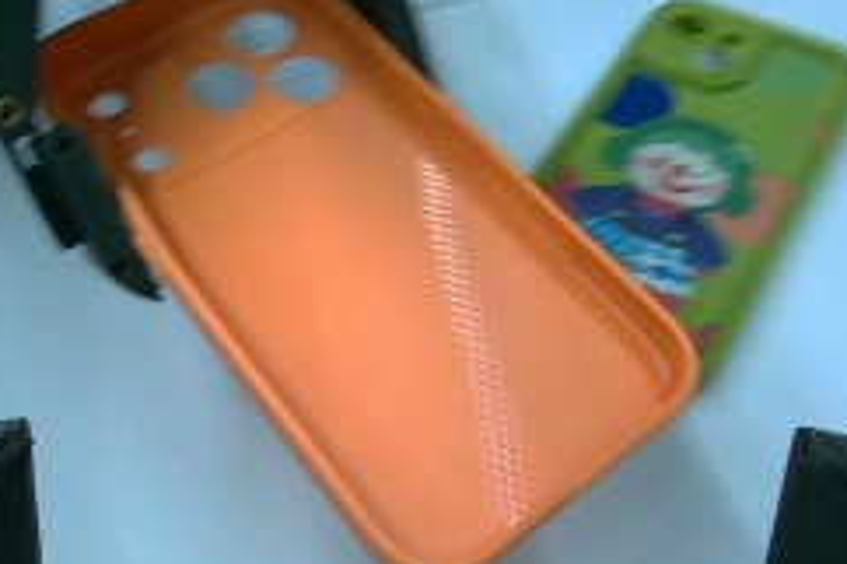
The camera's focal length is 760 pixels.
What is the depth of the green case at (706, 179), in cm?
23.0
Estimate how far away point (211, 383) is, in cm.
22.2
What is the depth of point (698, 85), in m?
0.251
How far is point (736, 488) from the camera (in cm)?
19.9
